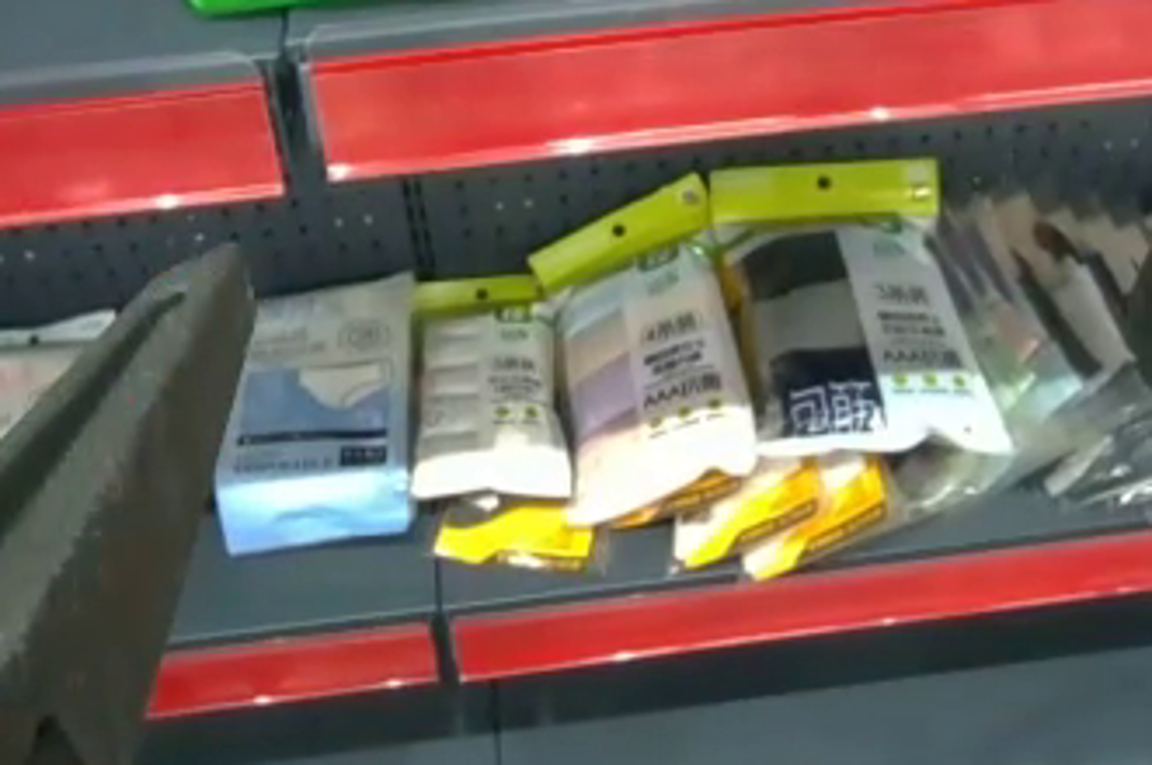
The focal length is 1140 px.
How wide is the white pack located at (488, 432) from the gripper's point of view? 3.4 inches.
